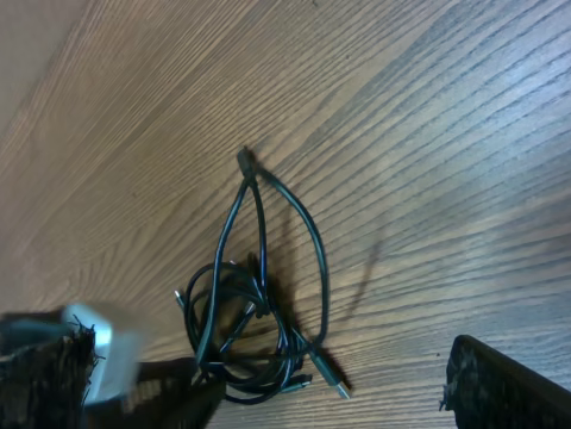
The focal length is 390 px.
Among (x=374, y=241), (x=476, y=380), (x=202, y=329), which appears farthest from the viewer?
(x=202, y=329)

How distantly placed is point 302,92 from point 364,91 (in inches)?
1.90

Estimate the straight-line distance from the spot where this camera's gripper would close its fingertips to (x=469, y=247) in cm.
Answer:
18.3

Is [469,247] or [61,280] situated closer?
[469,247]

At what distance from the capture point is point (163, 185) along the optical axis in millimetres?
383

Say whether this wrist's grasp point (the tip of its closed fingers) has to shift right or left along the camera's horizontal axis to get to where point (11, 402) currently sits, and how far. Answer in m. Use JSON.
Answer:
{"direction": "left", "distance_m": 0.044}

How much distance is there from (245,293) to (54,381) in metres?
0.247

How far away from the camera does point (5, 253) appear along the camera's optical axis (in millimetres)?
618

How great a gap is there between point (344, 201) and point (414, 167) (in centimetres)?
5.4

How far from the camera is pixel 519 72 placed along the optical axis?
0.213 meters

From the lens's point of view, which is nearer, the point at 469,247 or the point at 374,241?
the point at 469,247

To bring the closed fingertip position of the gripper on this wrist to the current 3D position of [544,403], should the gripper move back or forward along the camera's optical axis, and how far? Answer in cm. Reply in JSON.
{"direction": "back", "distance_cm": 2.9}

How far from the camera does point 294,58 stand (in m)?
0.287

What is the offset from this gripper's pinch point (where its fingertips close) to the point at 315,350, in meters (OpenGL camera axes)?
(0.027, -0.072, -0.207)

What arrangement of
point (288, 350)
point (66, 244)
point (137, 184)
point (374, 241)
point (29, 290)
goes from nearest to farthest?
1. point (374, 241)
2. point (288, 350)
3. point (137, 184)
4. point (66, 244)
5. point (29, 290)

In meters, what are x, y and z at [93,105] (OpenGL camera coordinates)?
(-0.221, 0.125, -0.434)

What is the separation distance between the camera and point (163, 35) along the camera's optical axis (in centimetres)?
35.9

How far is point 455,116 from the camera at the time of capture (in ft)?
0.764

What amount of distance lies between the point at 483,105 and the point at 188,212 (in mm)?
258

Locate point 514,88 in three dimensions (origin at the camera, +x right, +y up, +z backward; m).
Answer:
(0.126, 0.069, -0.215)

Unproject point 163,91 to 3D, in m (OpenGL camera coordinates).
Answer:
(-0.118, 0.119, -0.367)

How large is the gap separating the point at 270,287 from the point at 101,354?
0.511 feet

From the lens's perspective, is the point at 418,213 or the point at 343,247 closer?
the point at 418,213

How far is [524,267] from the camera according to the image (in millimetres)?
223

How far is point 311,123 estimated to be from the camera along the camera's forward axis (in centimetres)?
28.5

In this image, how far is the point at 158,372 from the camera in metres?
0.269

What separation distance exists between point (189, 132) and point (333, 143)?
5.81 inches
